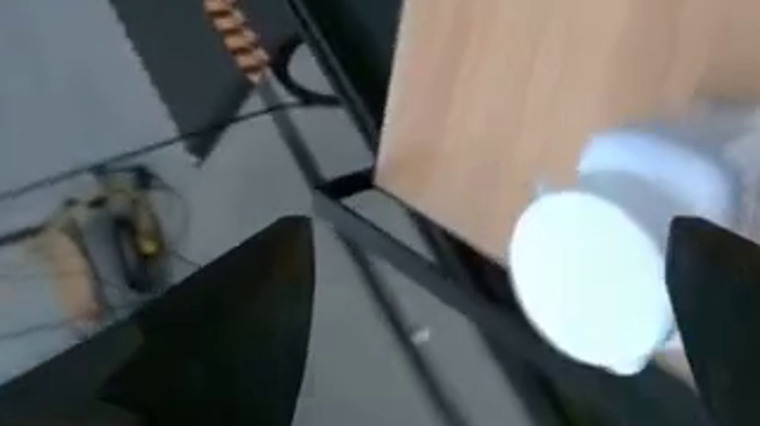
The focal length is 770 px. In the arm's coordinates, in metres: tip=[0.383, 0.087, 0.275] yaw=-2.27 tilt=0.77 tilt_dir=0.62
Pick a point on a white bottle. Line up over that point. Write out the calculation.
White bottle: at (690, 185)
Where the gripper would land: (736, 150)
Offset right in the image ≈ -0.004 m
Offset up in the image ≈ -0.006 m
Image right, in the arm's axes = (cos(yaw), sin(yaw)) = (cos(-2.27), sin(-2.27)) = (-0.644, -0.765)
Image up, in the arm's axes = (-sin(yaw), cos(yaw)) = (0.765, -0.644)
Move = offset right × image right + offset up × image up = -0.004 × (-0.644, -0.765) + (-0.006) × (0.765, -0.644) = (-0.002, 0.007) m
New position = tip + move = (0.383, 0.087) + (-0.002, 0.007) = (0.381, 0.094) m
Length of the move = √((-0.002)² + 0.007²) = 0.007 m
Lined up already (within 0.02 m)? 0.007 < 0.02, so yes
